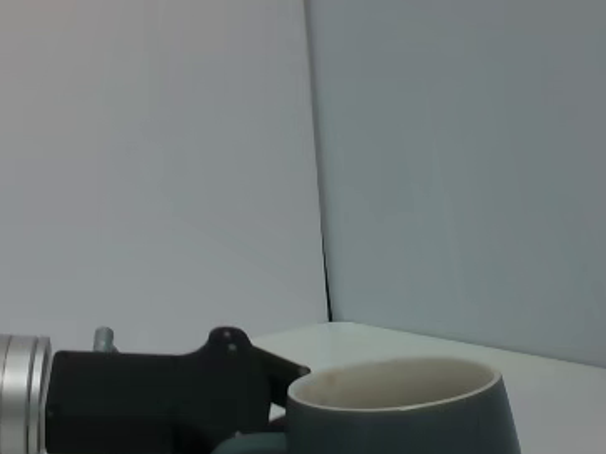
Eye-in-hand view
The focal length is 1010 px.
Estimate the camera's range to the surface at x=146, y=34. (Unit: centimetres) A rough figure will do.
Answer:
87 centimetres
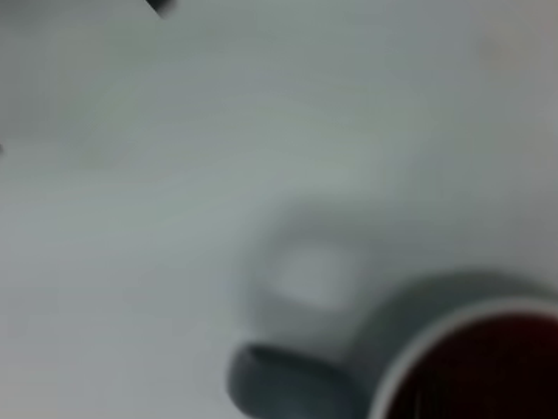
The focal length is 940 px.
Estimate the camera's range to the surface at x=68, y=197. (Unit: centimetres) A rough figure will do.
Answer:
32 centimetres
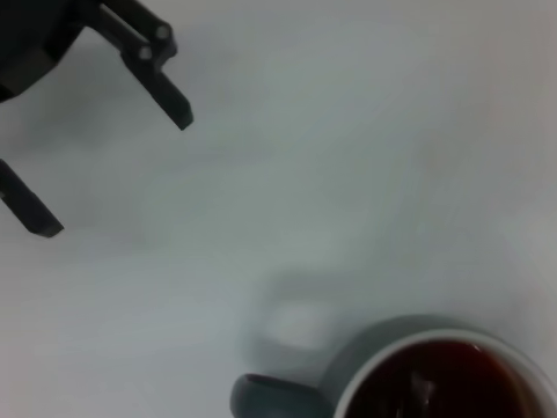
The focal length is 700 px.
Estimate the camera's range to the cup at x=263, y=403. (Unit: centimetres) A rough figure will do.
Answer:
27 centimetres
